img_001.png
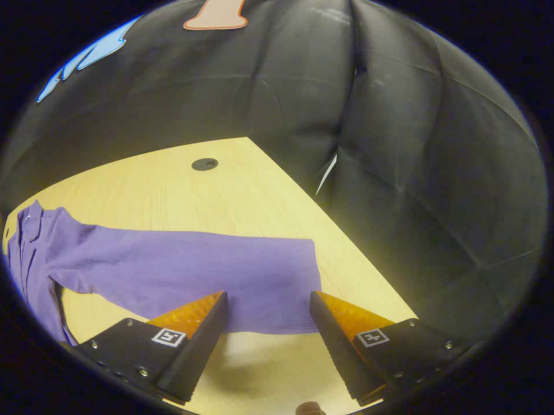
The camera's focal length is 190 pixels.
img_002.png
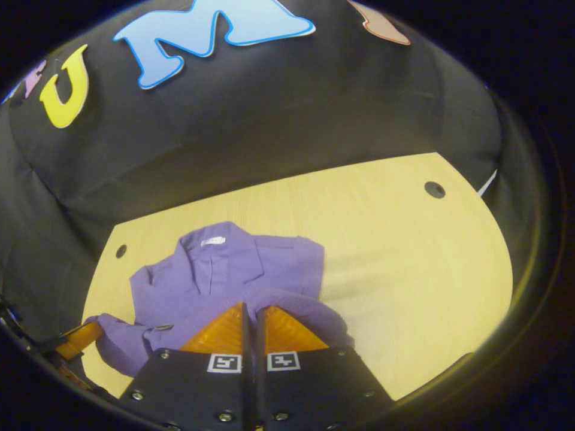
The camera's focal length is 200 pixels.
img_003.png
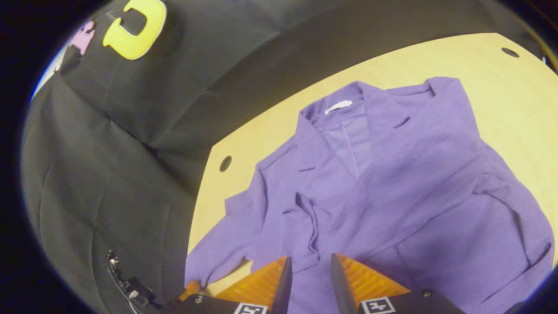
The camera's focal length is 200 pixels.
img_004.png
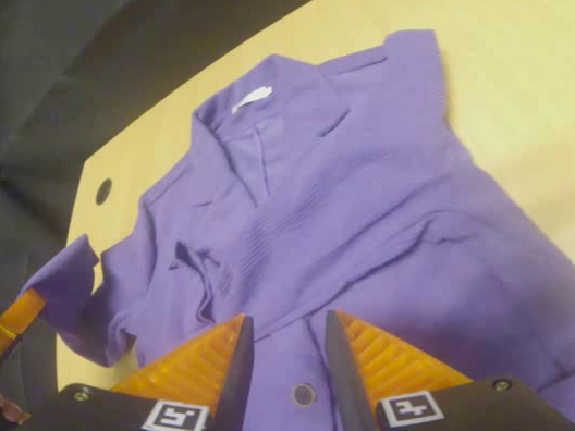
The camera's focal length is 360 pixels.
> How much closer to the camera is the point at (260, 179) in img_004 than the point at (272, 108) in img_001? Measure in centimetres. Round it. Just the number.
10
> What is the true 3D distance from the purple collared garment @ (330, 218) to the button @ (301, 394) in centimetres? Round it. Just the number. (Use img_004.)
14
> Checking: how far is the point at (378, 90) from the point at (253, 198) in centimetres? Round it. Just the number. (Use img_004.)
17
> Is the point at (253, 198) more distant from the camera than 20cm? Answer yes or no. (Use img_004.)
yes
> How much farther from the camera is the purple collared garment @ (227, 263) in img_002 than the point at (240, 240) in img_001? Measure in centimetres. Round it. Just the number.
12
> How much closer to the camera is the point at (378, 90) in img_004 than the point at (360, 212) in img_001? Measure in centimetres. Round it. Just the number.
27
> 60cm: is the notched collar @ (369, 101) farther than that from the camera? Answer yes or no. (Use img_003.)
no
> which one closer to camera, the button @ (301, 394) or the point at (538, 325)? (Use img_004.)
point at (538, 325)
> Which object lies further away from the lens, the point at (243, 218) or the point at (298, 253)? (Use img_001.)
point at (243, 218)
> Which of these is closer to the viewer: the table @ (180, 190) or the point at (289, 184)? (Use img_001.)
table @ (180, 190)
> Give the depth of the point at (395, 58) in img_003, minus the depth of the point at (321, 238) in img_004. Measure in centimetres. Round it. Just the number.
9
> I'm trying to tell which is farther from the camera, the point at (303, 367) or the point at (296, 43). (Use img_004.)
point at (296, 43)
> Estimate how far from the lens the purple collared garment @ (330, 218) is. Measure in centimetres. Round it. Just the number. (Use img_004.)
24
